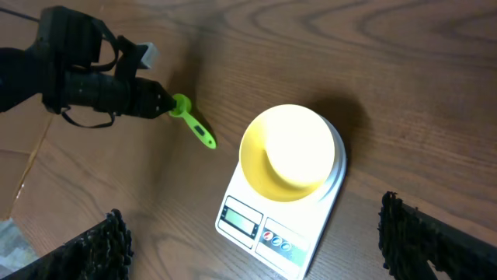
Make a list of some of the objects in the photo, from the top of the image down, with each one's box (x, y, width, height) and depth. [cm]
1. yellow bowl: [239, 104, 96, 98], 33.9 cm
2. white kitchen scale: [215, 119, 131, 160], 33.8 cm

